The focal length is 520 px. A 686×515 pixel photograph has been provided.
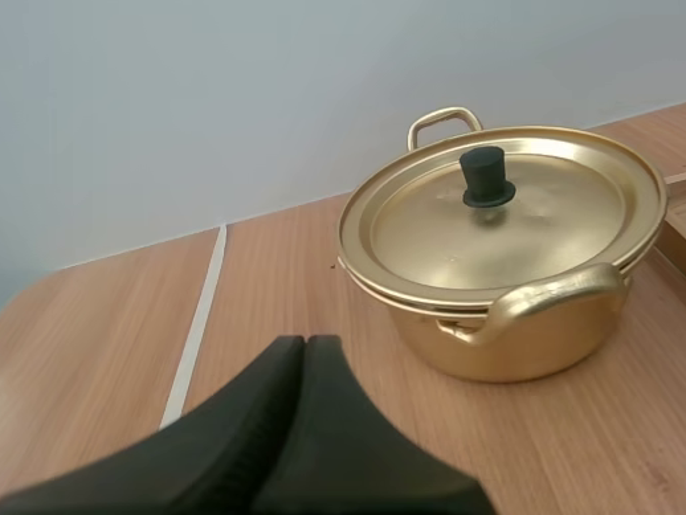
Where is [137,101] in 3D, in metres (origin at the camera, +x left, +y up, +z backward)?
(0.174, 0.133, -0.442)

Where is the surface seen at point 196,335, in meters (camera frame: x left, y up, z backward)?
(0.106, -0.057, -0.381)

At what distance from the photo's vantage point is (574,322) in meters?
0.226

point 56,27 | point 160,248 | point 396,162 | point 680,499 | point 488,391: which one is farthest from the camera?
point 160,248

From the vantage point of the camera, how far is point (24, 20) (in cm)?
40.2

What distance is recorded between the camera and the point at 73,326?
0.442 m

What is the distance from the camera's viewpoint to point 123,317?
43.2cm

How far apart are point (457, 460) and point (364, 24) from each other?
33.6cm

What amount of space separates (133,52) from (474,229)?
324 mm

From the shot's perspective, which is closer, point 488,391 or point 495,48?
point 488,391

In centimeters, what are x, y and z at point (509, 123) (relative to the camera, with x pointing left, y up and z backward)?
(-15.4, 12.4, -46.7)

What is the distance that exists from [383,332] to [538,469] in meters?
0.128

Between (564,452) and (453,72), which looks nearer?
(564,452)

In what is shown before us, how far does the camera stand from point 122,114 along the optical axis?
1.470ft

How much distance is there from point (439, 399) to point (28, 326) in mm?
378

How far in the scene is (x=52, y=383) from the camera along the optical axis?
15.13 inches

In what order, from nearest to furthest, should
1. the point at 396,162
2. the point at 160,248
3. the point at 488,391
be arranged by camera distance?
the point at 488,391, the point at 396,162, the point at 160,248

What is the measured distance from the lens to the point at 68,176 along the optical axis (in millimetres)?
480

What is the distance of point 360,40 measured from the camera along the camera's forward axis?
1.380 feet

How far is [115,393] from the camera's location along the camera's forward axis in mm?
353

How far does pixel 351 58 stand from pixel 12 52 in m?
0.269

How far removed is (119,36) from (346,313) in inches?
11.21

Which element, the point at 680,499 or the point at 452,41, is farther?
the point at 452,41
